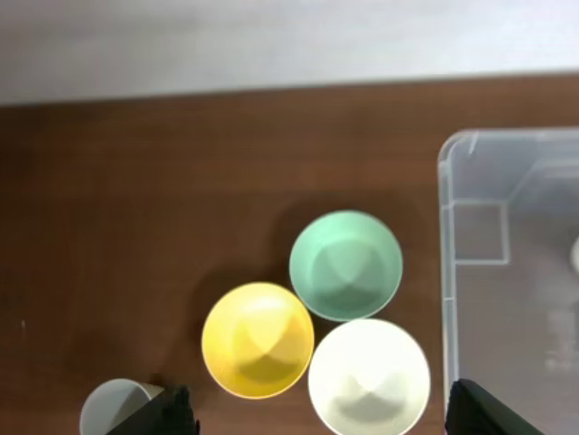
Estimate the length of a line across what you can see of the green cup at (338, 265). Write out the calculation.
Physical span ≈ 12.1 cm
Opposite edges: (290, 265), (401, 265)
Apparent span = 401 - 290 = 111 px
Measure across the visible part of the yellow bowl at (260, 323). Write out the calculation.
Physical span ≈ 12.1 cm
Opposite edges: (257, 283), (257, 398)
Apparent span = 398 - 283 = 115 px
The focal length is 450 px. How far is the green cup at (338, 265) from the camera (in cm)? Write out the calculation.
Distance = focal length * physical span / apparent span = 450 * 12.1 / 111 = 49.1 cm
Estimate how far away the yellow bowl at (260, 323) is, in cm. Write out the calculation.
Distance = focal length * physical span / apparent span = 450 * 12.1 / 115 = 47.3 cm
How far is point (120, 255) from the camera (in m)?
0.566
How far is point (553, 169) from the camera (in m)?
0.431
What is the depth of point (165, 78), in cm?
59.3
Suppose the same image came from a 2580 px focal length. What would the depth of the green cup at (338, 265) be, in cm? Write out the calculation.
Distance = focal length * physical span / apparent span = 2580 * 12.1 / 111 = 281.2 cm
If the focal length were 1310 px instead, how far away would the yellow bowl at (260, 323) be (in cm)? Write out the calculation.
Distance = focal length * physical span / apparent span = 1310 * 12.1 / 115 = 137.8 cm
